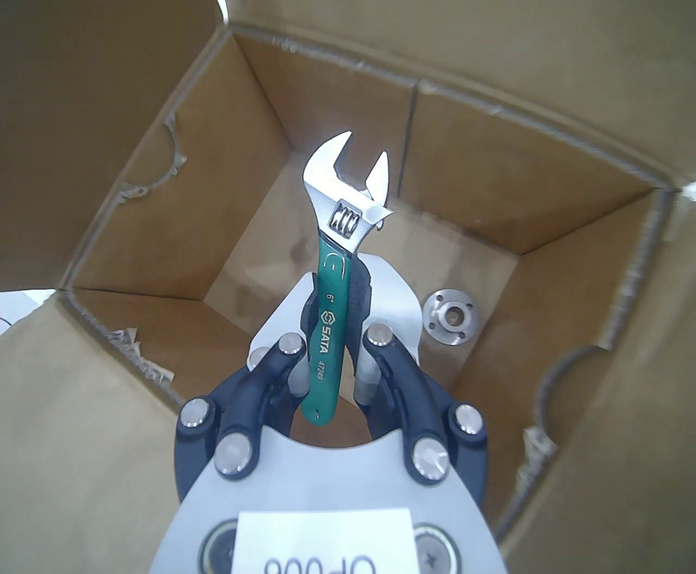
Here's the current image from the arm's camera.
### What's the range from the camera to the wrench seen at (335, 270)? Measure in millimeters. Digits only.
121

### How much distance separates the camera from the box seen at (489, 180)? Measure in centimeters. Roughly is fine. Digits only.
18

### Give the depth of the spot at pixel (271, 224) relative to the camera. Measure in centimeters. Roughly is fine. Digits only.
32

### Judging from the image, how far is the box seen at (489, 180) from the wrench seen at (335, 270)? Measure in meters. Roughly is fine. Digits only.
0.15

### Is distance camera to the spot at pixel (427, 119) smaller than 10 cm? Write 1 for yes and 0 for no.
0

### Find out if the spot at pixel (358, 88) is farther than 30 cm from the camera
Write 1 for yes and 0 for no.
0

